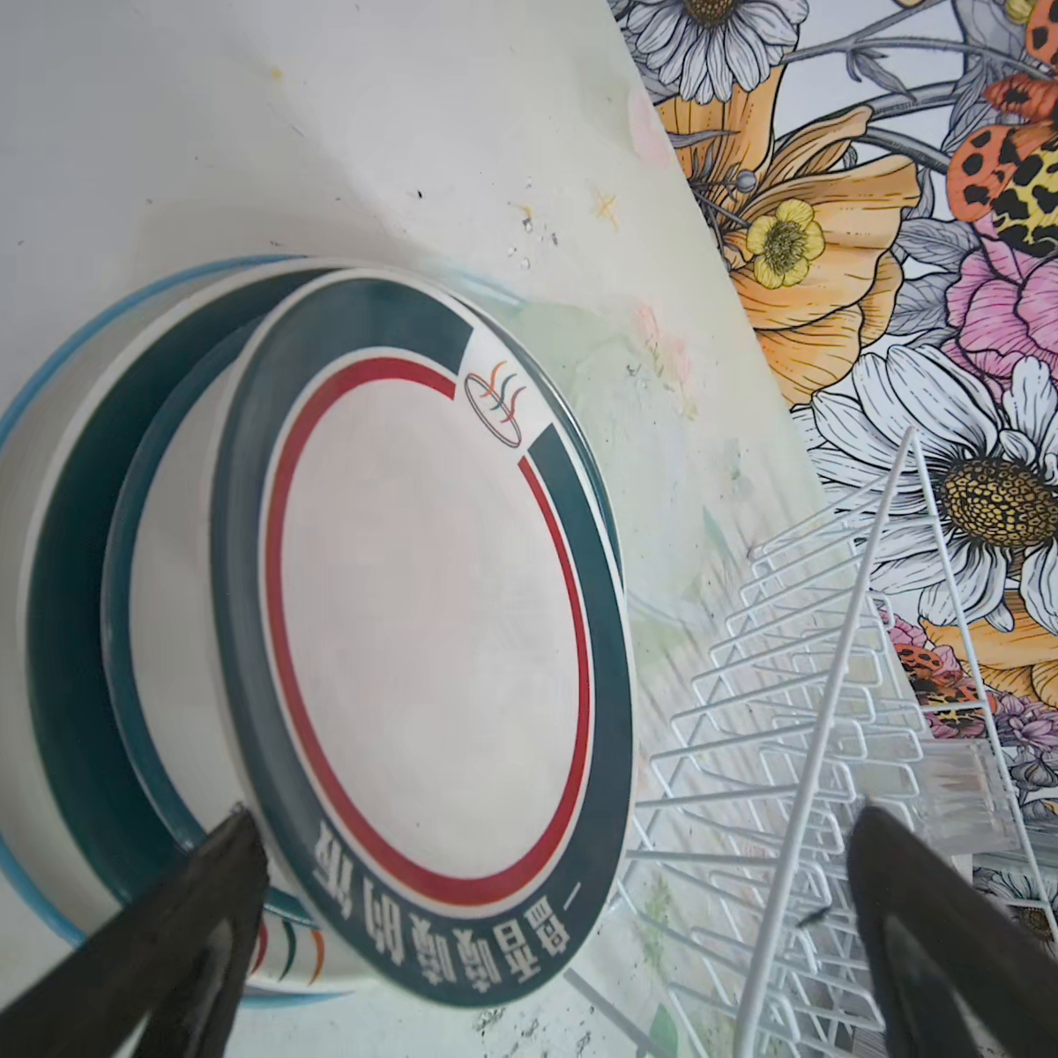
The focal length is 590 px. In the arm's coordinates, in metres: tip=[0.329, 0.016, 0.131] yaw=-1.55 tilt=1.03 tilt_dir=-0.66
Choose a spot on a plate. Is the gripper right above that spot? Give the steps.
Plate: at (414, 563)
Going straight down, the gripper lands at: (254, 778)
Error right in the picture ~ 0.035 m
Error up in the picture ~ 0.061 m
Picture right, in the arm's axes = (cos(yaw), sin(yaw)) = (cos(-1.55), sin(-1.55)) = (0.021, -1.000)
Picture up, in the arm's axes = (-sin(yaw), cos(yaw)) = (1.000, 0.021)
Move = error right * picture right + error up * picture up = 0.035 * (0.021, -1.000) + 0.061 * (1.000, 0.021) = (0.062, -0.034) m
New position = tip + move = (0.329, 0.016) + (0.062, -0.034) = (0.391, -0.018) m
Length of the move = sqrt(0.062**2 + (-0.034)**2) = 0.071 m
Lined up (within 0.02 m)? 0.071 >= 0.02, so no
